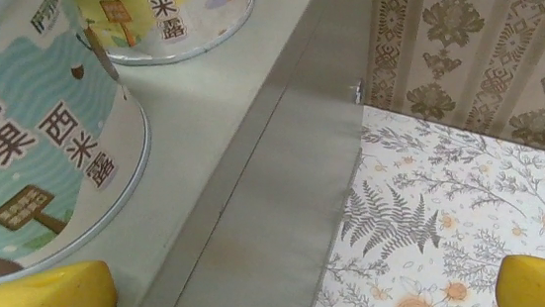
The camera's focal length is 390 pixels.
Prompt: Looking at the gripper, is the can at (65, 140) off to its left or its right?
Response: left

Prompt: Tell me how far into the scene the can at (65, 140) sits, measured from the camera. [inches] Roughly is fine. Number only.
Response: 4

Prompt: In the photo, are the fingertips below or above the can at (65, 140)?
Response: below

